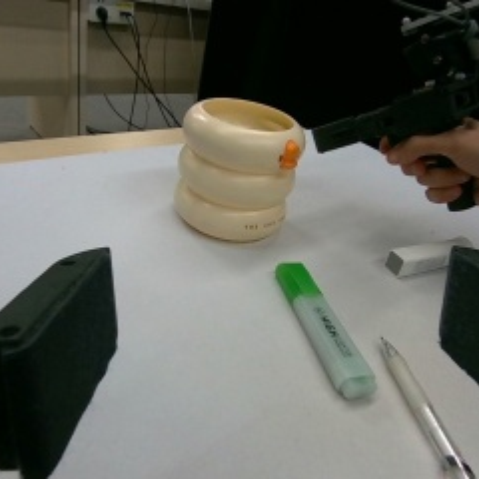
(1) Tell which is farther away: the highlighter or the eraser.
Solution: The eraser.
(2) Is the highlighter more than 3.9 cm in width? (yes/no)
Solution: No.
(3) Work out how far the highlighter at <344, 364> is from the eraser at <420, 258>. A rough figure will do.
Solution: About 16 cm.
